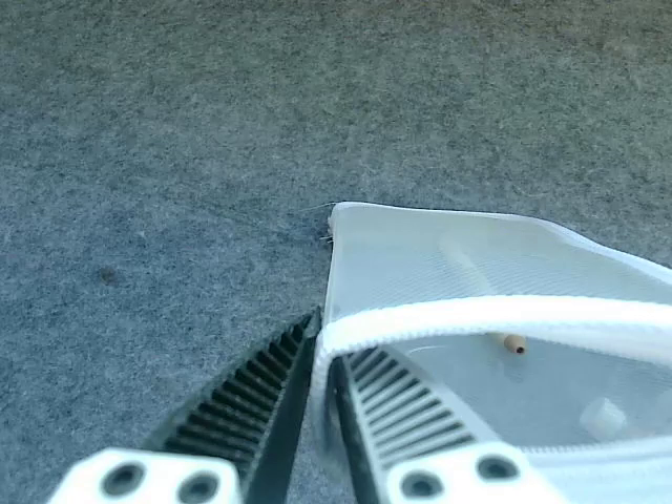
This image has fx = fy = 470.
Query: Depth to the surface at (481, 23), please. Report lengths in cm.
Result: 36.4 centimeters or so.
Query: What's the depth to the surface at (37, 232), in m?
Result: The camera is 0.304 meters from the surface at (37, 232).
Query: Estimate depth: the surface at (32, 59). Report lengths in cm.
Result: Approximately 36.2 centimeters.
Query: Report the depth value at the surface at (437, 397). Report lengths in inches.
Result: Roughly 3.8 inches from the viewpoint.
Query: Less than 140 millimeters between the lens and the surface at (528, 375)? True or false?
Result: False
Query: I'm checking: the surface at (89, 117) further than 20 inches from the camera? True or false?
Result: False
